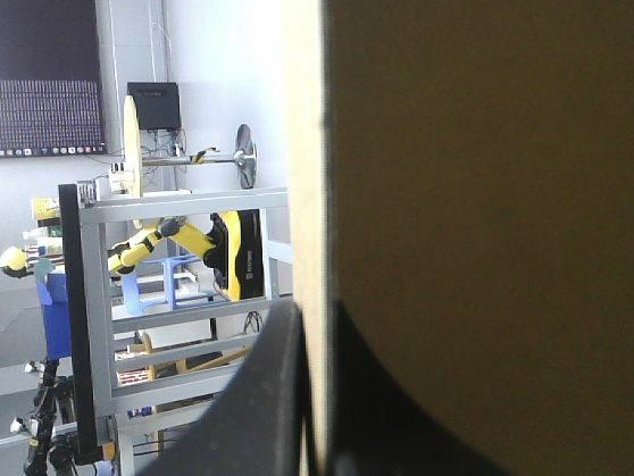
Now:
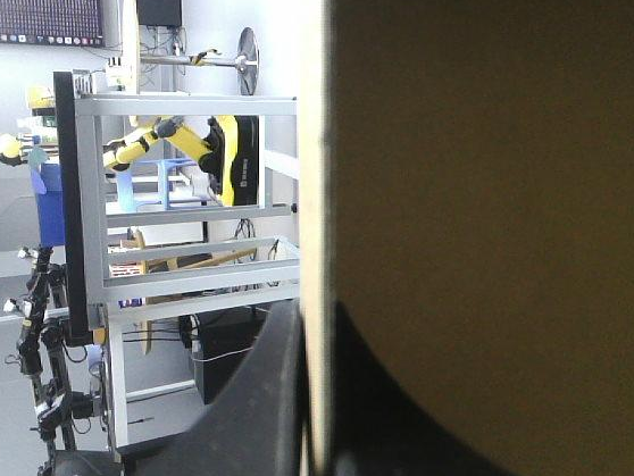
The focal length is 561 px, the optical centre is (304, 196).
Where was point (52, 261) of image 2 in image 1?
[59, 374]
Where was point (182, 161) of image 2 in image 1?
[186, 258]
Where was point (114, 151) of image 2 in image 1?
[118, 255]
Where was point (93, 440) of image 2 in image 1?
out of view
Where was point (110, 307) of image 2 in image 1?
[119, 418]
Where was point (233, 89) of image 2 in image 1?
[233, 183]
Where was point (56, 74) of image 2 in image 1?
[60, 186]
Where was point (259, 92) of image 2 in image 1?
[258, 185]
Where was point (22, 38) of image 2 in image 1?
[27, 151]
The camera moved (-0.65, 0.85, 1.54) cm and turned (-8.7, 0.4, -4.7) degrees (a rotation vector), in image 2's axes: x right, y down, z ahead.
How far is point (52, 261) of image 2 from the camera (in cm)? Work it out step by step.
Match in image 1: (59, 374)
Lens distortion: small
With the camera's turn undone = (59, 374) rotated by (8.7, -0.4, 4.7) degrees = (52, 264)
Parallax in y = 264 - 261 = 3 px, too small to triangulate
Estimated depth ~ 211.8 cm
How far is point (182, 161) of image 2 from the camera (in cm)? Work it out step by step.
Match in image 1: (186, 258)
Lens distortion: small
With the camera's turn undone = (186, 258) rotated by (8.7, -0.4, 4.7) degrees = (181, 163)
Parallax in y = 163 - 161 = 2 px, too small to triangulate
Estimated depth ~ 468.6 cm
